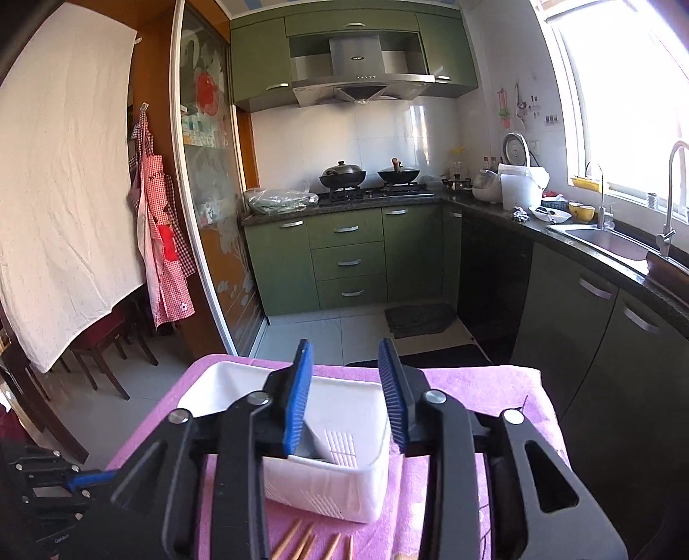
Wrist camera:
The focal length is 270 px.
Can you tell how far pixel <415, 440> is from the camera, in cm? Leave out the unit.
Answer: 6.3
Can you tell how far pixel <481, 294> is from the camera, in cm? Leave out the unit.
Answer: 123.2
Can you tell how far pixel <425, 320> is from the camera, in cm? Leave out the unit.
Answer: 172.1
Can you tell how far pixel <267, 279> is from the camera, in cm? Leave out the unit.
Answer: 177.1
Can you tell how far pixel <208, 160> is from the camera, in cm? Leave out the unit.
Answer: 118.9
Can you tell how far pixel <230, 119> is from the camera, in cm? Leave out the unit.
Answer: 144.7
